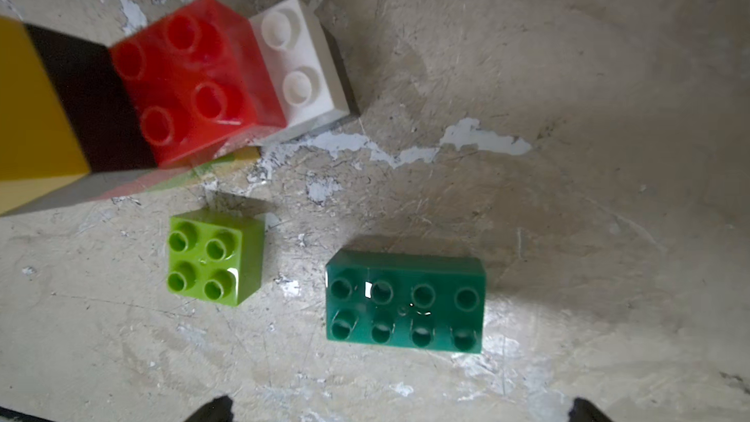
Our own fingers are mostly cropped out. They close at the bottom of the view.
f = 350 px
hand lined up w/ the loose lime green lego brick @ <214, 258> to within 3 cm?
no
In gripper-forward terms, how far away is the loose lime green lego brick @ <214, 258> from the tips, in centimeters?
5 cm or so.
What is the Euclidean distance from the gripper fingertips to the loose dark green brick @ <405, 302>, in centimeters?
About 5 cm from the loose dark green brick @ <405, 302>.
